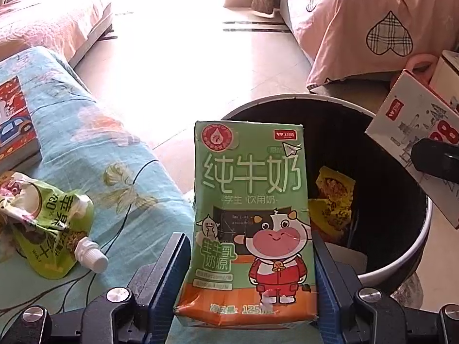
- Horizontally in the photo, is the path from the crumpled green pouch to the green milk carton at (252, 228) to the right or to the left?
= right
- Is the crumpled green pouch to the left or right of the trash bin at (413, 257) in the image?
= left
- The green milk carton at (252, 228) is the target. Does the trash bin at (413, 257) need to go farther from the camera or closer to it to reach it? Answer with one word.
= closer
